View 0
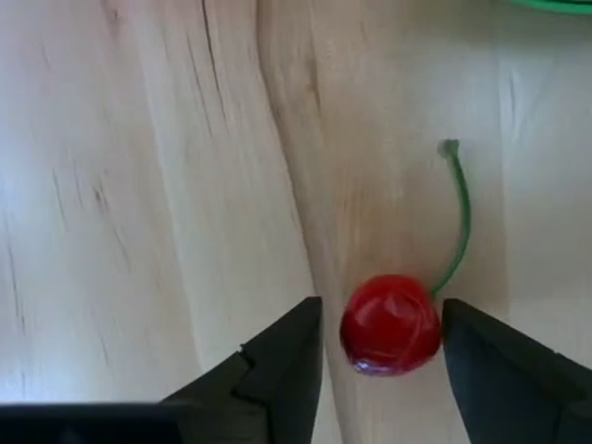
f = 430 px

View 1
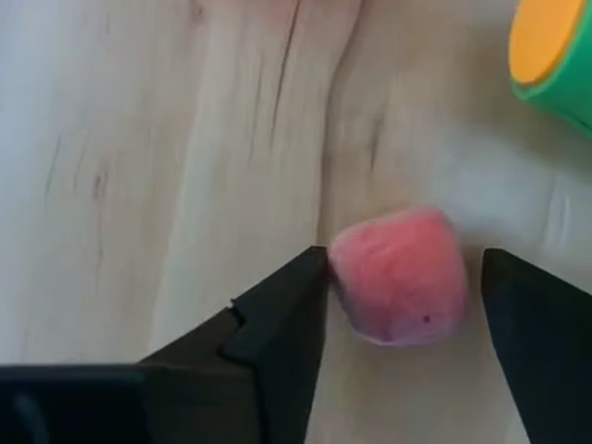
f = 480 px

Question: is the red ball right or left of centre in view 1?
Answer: Right.

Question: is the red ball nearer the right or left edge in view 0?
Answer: Right.

